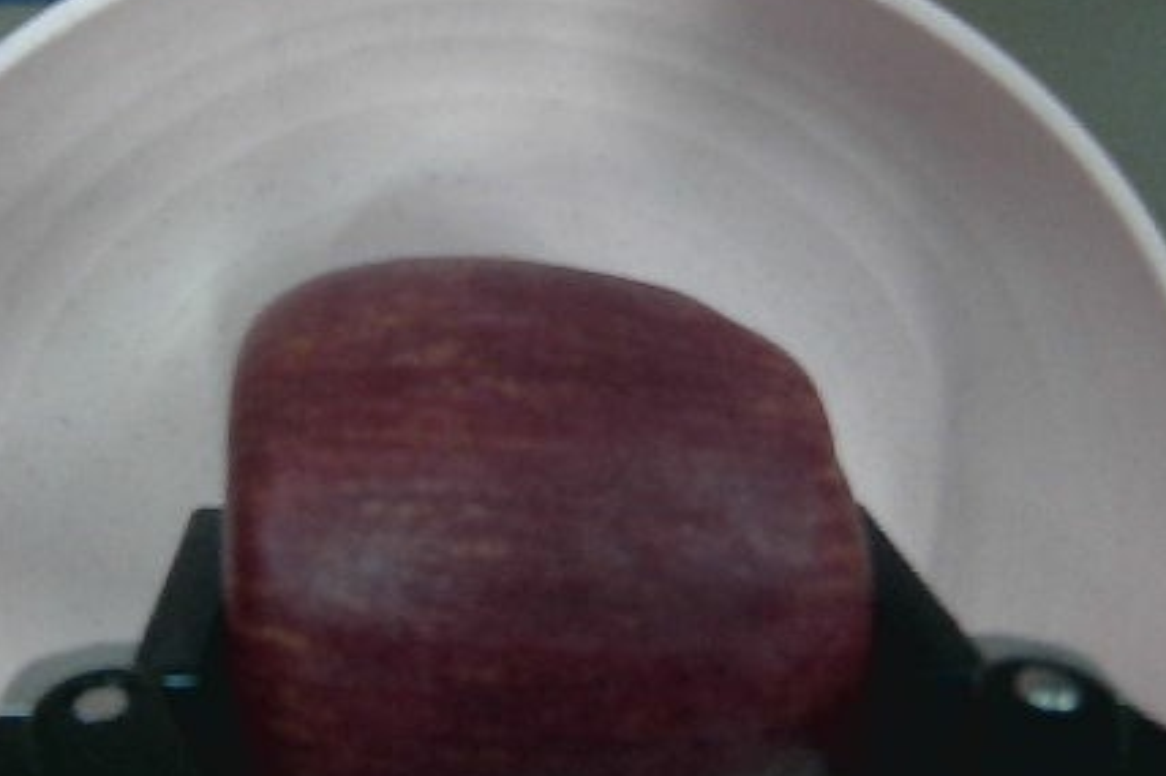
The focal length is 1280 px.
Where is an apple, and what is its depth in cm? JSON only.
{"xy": [551, 600], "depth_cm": 11.7}
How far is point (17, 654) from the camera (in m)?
0.19
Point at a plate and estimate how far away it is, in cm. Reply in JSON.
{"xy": [647, 88], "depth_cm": 16.2}
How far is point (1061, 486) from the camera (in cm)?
17.5
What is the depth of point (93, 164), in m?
0.16
